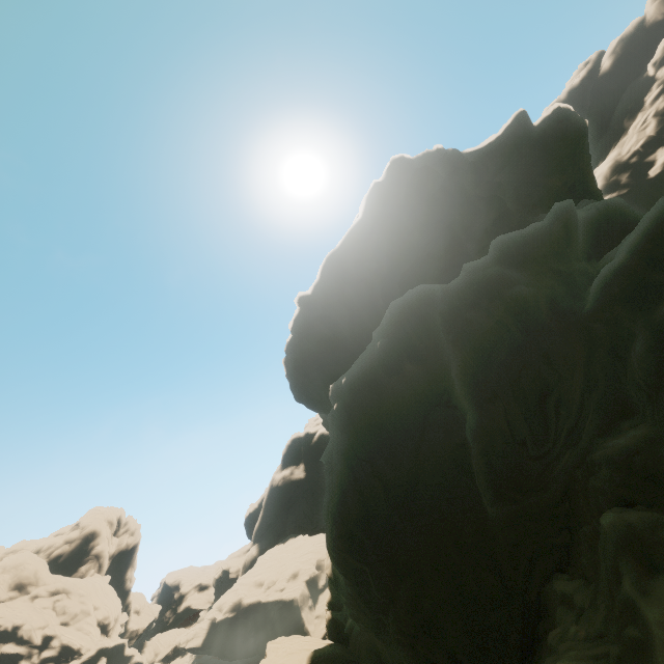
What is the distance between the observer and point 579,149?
128 ft

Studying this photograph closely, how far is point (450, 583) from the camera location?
14.8 meters

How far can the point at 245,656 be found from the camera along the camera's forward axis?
66.3m

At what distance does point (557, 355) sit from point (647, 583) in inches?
303

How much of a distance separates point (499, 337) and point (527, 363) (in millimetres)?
1494

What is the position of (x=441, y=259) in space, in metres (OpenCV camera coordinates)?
(11.27, -7.43, 34.19)

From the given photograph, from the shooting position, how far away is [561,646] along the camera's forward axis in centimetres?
1080

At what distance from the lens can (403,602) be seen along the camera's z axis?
14438 mm

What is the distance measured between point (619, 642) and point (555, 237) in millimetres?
18941

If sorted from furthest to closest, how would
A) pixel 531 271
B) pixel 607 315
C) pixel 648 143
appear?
pixel 648 143
pixel 531 271
pixel 607 315

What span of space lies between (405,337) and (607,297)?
866 cm

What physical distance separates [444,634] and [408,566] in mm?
2667

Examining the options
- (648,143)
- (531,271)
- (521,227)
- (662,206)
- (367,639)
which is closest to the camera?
(662,206)

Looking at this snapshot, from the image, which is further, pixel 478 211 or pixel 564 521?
pixel 478 211

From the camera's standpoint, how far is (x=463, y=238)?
116ft

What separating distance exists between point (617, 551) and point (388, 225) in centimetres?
3124

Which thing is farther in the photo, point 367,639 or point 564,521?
point 367,639

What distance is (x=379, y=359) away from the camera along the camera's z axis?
16.7 meters

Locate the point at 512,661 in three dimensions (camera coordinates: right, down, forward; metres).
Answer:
(7.76, 14.19, 14.30)

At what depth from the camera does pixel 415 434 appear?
53.6ft

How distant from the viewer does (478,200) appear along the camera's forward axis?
36.7 meters

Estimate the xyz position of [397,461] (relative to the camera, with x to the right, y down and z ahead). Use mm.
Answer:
(3197, 6268, 16109)

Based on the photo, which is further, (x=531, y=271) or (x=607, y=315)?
(x=531, y=271)
